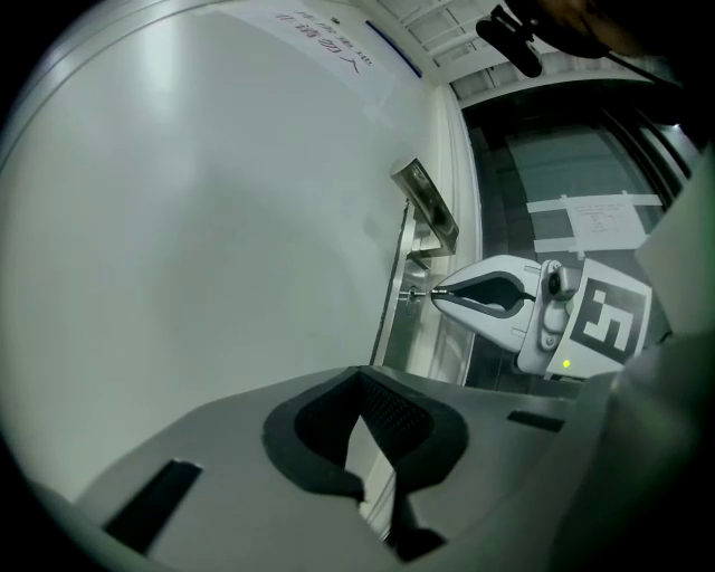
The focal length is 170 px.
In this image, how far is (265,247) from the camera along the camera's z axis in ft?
0.365

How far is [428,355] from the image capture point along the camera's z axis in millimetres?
220

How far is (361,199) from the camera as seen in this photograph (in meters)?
0.170

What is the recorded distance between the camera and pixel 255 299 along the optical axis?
10.7 centimetres

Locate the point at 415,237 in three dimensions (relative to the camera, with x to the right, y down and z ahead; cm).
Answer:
(7.2, -6.1, 20.8)

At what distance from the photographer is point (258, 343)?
107 millimetres

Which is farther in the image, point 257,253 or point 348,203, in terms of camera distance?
point 348,203

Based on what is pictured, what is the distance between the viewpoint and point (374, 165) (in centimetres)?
18.5

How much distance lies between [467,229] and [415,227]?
0.562ft

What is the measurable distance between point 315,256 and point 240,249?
0.190ft

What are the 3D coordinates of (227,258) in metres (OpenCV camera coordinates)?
(-0.087, -0.017, 0.094)

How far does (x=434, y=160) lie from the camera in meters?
0.309

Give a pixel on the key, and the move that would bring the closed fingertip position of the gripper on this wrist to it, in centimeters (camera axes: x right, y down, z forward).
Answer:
(417, 293), offset (6.9, -4.1, 10.6)

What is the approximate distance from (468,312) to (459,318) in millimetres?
11

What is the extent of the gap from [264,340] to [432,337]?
0.213 m

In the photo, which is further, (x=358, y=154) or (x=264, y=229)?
(x=358, y=154)

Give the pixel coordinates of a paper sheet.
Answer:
(602, 219)

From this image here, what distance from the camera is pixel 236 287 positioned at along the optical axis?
3.88 inches

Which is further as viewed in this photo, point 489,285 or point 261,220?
point 489,285
